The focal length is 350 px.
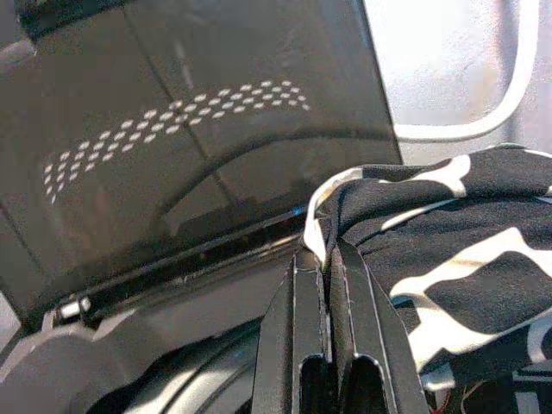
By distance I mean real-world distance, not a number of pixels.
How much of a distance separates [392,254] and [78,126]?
0.975 feet

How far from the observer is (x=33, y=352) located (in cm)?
30.0

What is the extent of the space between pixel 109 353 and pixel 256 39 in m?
0.316

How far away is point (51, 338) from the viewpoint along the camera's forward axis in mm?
310

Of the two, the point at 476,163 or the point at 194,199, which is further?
the point at 194,199

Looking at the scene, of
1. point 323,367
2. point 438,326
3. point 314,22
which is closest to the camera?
point 323,367

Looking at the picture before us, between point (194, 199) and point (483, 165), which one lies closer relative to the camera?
point (483, 165)

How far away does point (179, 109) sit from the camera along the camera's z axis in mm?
310

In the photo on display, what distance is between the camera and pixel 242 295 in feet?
1.120

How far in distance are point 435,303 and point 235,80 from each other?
10.60 inches

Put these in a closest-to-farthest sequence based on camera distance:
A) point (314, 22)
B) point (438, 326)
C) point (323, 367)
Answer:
point (323, 367), point (438, 326), point (314, 22)

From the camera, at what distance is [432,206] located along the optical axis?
10.6 cm

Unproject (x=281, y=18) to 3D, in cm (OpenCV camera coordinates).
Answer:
(0.3, -16.3, 29.9)

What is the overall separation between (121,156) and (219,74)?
115 millimetres

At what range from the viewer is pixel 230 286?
13.29 inches

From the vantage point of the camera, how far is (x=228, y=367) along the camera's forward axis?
395mm

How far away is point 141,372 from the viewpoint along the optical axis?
34.1cm

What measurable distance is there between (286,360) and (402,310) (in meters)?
0.046

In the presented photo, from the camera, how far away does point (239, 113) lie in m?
0.318

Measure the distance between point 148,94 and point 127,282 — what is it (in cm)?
18.0

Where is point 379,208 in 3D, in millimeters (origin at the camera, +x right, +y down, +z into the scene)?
(31, 1, 107)

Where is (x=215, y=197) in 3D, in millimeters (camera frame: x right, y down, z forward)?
(-61, -9, 338)

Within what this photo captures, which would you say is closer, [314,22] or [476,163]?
[476,163]
